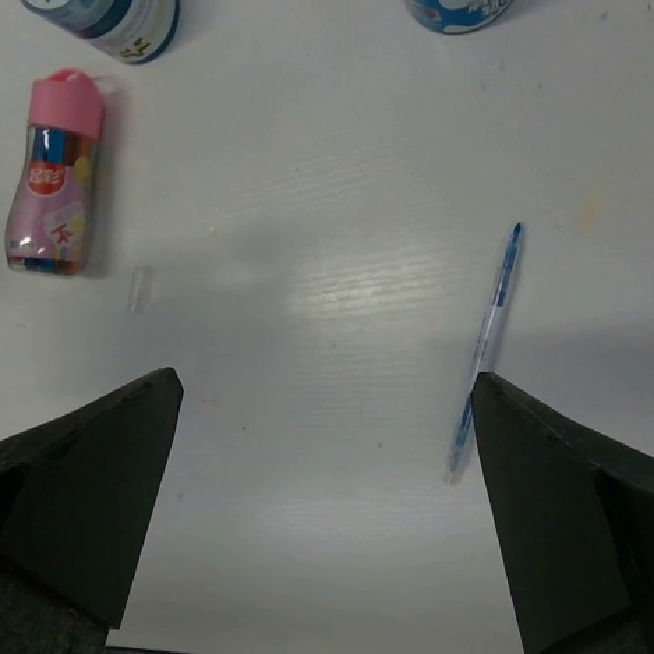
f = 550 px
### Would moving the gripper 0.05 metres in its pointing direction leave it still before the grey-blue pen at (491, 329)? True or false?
true

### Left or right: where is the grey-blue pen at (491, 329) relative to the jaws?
right

